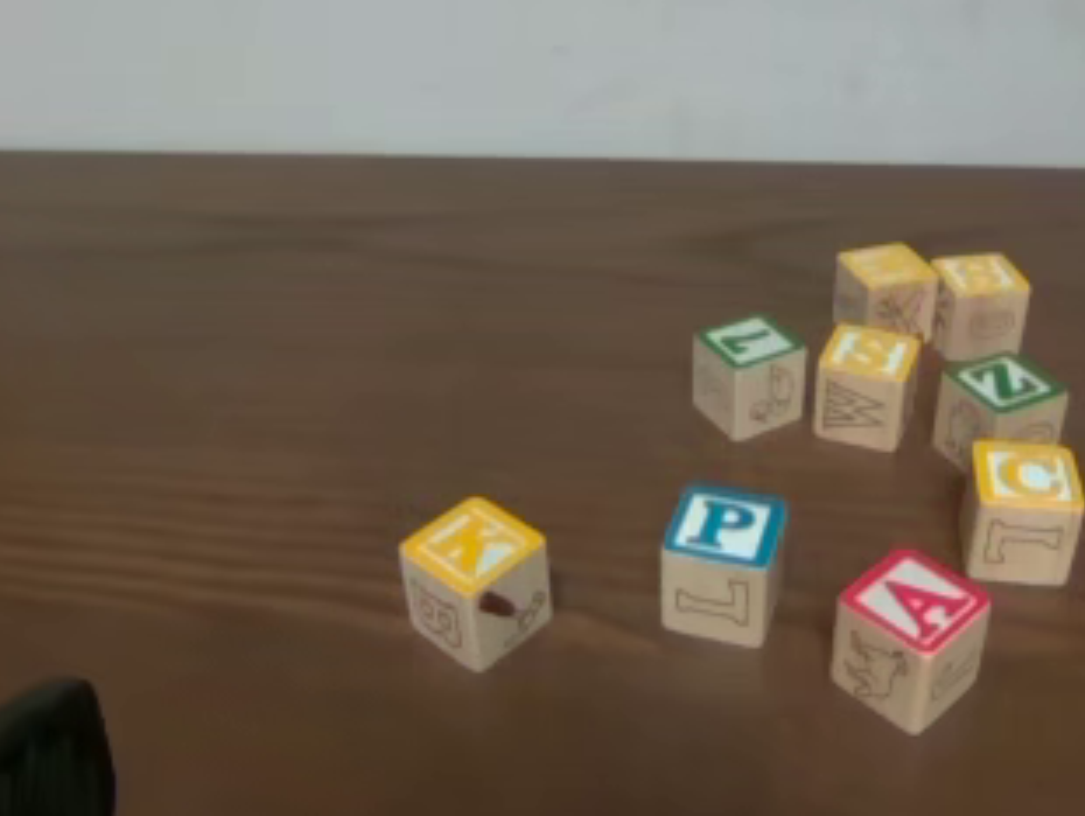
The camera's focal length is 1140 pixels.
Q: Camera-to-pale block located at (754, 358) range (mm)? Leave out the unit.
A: 390
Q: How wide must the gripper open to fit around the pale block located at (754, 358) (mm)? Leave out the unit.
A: 38
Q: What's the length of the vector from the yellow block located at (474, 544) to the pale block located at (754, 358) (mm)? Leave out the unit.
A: 125
